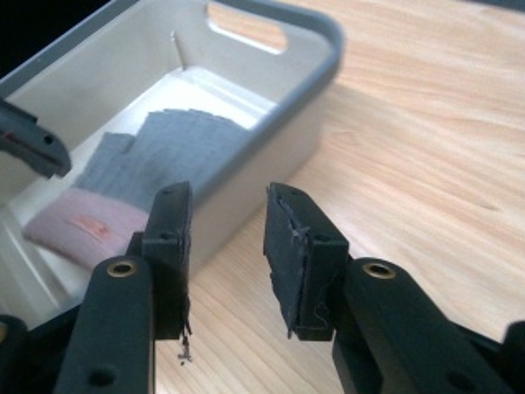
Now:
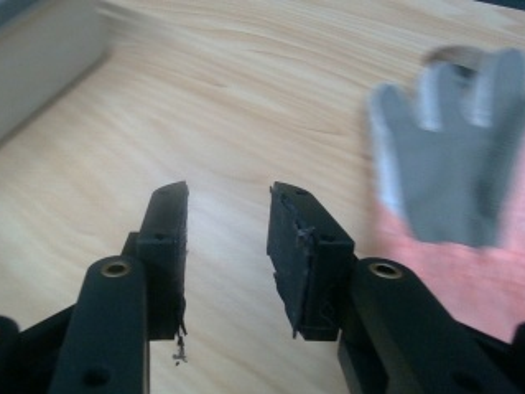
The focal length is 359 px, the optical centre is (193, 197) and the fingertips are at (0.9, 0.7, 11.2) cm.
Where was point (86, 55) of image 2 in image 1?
[304, 151]
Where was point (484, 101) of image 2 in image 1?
out of view
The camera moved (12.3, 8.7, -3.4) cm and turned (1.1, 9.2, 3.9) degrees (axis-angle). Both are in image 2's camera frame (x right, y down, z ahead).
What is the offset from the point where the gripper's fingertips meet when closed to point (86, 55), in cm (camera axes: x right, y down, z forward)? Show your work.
Same point in image 1: (304, 151)
Lens distortion: small
With the camera's turn undone = (304, 151) rotated by (-1.1, -9.2, -3.9) degrees = (240, 154)
Disparity in x = 240 - 86 = 154 px
Pixels from centre = 240 - 193 = 47 px
Depth = (focal length * move right - pixels from centre * move ahead) / disparity = (359 * 12.3 - 47 * (-3.4)) / 154 = (4415.7 - (-159.8)) / 154 = 4575.5 / 154 = 29.7 cm
Right of the camera = (x - centre x) * depth / focal length = (86 - 193) * 29.7 / 359 = -8.9 cm
Down from the camera = (y - centre y) * depth / focal length = (55 - 197) * 29.7 / 359 = -11.7 cm
Offset = (right, down, depth) - fingertips = (-8.9, -11.7, 29.7) - (0.9, 0.7, 11.2) = (-9.8, -12.4, 18.5) cm
Between the fingers? no
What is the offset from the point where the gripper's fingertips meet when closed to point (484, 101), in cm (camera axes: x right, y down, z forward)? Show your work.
Same point in image 1: out of view, so can't triangulate
Depth: about 20.5 cm
Right of the camera: about 16.8 cm
Down from the camera: about -5.5 cm
Offset = (right, down, depth) - fingertips = (16.8, -5.5, 20.5) - (0.9, 0.7, 11.2) = (15.9, -6.2, 9.3) cm
Between the fingers? no
